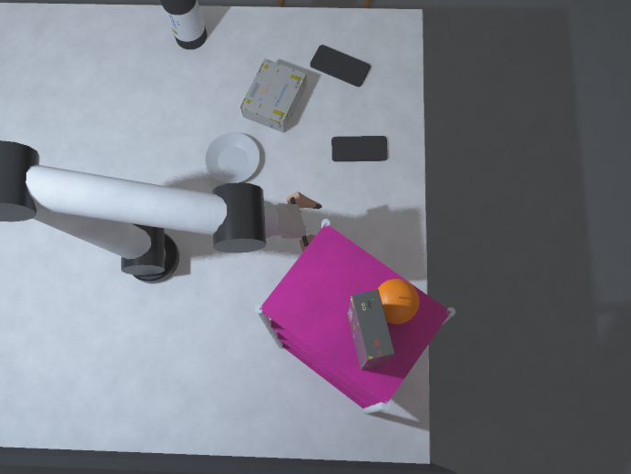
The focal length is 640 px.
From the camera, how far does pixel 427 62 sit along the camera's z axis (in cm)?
273.2

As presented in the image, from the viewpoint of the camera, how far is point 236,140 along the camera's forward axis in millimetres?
1647

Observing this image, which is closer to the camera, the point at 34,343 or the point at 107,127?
the point at 34,343

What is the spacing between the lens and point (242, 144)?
164.7 centimetres

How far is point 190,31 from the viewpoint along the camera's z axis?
166.2cm

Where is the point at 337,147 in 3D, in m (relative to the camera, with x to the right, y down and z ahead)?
(0.056, -0.232, 1.642)

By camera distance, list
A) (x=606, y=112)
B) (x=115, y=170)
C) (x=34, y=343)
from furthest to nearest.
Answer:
(x=606, y=112), (x=115, y=170), (x=34, y=343)

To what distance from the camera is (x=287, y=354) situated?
4.939 ft

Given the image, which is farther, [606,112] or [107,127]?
[606,112]

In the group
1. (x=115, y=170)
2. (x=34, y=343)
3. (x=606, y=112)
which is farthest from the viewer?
(x=606, y=112)

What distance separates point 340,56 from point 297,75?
15.2 centimetres

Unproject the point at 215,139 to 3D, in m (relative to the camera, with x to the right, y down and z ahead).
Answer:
(-0.259, -0.250, 1.636)

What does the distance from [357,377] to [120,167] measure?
956 millimetres

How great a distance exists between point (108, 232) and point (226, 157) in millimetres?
453

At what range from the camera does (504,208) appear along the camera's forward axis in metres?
2.544

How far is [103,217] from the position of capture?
3.573ft

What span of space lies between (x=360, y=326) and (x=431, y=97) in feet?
6.608

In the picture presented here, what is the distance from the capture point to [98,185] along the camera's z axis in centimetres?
106.8

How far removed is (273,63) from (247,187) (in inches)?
24.30

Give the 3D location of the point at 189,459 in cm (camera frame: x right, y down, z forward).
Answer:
(-24.9, 44.1, 125.9)

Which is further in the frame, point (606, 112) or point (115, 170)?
point (606, 112)

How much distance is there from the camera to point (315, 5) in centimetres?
281.9

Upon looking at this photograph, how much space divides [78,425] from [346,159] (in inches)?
35.66
